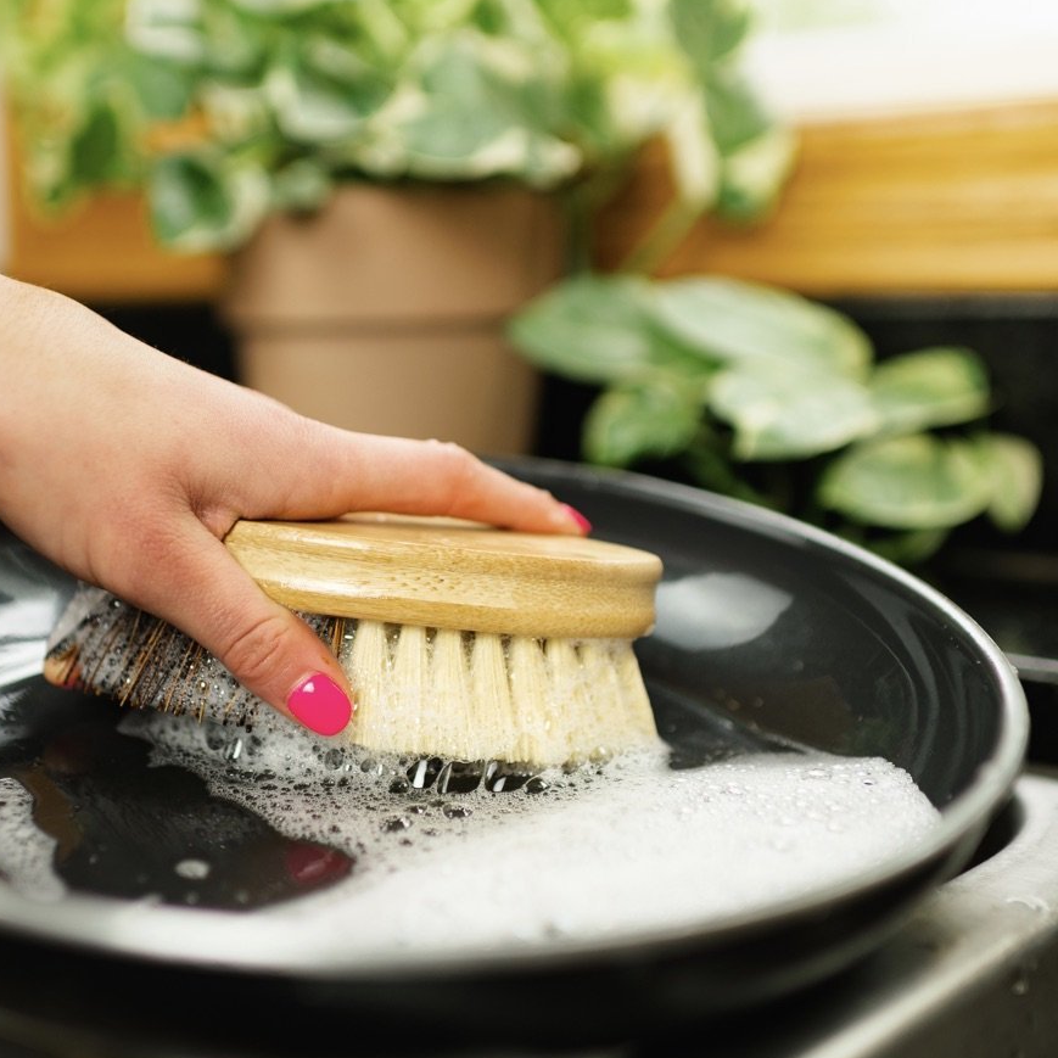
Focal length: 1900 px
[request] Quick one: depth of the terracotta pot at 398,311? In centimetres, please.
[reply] 73 centimetres
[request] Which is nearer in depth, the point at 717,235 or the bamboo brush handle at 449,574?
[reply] The bamboo brush handle at 449,574
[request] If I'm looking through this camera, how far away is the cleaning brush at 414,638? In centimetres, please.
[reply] 41 centimetres
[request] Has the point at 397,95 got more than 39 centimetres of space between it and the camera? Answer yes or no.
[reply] Yes
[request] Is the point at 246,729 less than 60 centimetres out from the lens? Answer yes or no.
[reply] Yes
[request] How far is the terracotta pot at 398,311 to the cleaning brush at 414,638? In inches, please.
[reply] 13 inches
